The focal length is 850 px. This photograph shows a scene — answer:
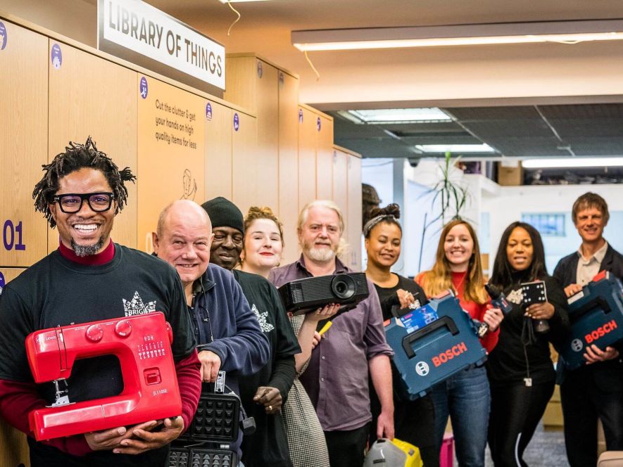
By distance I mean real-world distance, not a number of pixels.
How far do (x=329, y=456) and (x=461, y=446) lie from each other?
3.76ft

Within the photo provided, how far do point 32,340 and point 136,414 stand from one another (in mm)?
291

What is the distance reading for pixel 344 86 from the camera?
20.3 feet

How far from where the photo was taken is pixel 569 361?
14.8ft

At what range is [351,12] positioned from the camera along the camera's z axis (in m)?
5.14

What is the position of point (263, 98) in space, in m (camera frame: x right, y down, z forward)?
(-0.28, -0.80, 5.00)

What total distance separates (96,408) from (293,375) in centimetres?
104

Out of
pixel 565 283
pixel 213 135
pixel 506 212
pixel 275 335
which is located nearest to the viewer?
pixel 275 335

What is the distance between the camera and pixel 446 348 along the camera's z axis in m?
3.91

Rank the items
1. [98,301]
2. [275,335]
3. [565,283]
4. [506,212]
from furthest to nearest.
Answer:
[506,212]
[565,283]
[275,335]
[98,301]

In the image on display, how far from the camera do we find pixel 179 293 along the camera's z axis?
2220 mm

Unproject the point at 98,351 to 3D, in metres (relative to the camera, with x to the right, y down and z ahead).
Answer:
(-0.49, 0.27, 1.96)

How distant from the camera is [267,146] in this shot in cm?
495

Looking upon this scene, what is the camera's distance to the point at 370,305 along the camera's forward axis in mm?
3481

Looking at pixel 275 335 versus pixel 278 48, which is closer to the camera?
pixel 275 335

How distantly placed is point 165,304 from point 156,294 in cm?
4

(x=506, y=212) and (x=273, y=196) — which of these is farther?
(x=506, y=212)

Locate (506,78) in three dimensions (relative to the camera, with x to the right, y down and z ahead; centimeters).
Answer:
(136, -108, 592)

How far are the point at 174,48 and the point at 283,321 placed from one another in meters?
1.44

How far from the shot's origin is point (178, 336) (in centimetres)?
220

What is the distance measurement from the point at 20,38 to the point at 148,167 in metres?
0.97

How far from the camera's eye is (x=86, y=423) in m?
1.91

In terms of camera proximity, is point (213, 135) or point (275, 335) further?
point (213, 135)
